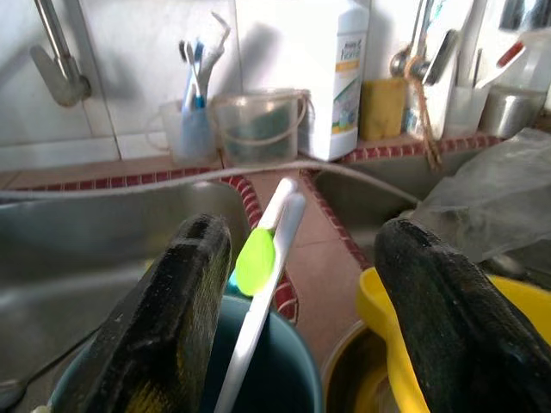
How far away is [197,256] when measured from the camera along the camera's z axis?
0.07 m

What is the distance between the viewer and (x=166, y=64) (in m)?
0.48

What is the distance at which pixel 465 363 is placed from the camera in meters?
0.06

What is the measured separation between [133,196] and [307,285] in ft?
0.95

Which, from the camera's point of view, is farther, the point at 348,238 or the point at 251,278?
the point at 348,238

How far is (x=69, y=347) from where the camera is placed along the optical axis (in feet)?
1.39

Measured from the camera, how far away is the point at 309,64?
1.471 feet

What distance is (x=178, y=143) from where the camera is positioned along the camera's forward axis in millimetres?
468

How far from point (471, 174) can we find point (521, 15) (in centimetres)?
22.8

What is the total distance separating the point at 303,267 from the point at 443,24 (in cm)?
42.2

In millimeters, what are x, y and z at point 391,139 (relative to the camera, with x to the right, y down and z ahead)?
(186, -109, 567)

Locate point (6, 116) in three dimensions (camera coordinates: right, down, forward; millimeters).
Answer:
(-367, -120, 461)

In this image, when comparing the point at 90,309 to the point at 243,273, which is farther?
the point at 90,309

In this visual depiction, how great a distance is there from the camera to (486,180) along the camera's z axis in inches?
19.99

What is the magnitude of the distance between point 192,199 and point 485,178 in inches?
16.91

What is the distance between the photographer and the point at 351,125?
19.32 inches

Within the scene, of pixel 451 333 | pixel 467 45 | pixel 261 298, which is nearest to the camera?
pixel 451 333

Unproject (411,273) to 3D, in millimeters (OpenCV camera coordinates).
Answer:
(32, 16, 82)

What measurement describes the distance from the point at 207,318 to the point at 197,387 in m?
0.01

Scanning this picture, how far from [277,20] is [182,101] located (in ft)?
0.59

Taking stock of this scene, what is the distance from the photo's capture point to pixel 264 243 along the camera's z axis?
0.14m

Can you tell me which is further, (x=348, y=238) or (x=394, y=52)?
(x=394, y=52)

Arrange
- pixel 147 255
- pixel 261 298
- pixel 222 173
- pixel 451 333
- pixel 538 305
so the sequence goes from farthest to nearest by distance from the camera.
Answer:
pixel 147 255 → pixel 222 173 → pixel 538 305 → pixel 261 298 → pixel 451 333
